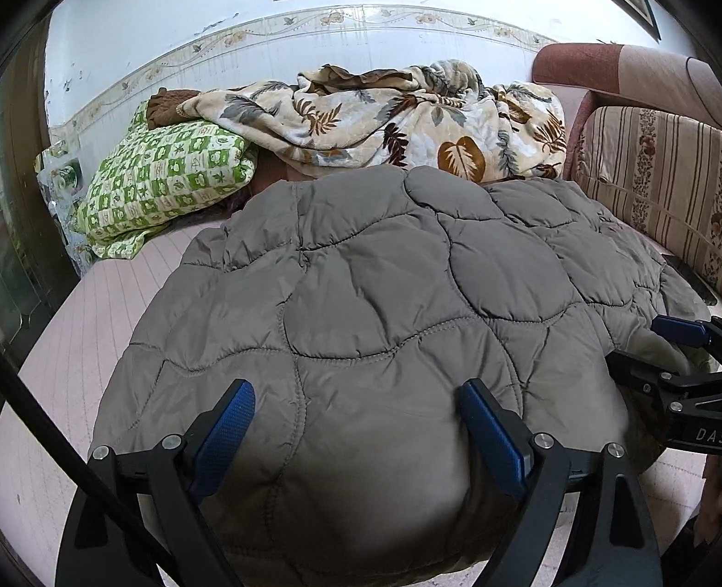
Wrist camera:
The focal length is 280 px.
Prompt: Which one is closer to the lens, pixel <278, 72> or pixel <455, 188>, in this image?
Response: Pixel <455, 188>.

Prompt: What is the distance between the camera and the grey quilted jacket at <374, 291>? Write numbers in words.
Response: Fourteen centimetres.

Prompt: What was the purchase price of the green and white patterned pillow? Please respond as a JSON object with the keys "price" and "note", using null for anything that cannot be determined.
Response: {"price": null, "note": "The price cannot be determined from the photo."}

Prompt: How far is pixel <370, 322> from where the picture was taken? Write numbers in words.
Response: Thirteen centimetres.

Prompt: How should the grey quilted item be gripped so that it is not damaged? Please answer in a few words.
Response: Gently, without snagging or tearing it.

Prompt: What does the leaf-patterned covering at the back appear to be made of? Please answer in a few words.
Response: Soft fabric.

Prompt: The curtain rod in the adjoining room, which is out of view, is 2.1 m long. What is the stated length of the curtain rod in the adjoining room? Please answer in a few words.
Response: 2.1 m.

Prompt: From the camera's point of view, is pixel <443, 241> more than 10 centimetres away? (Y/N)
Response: Y.

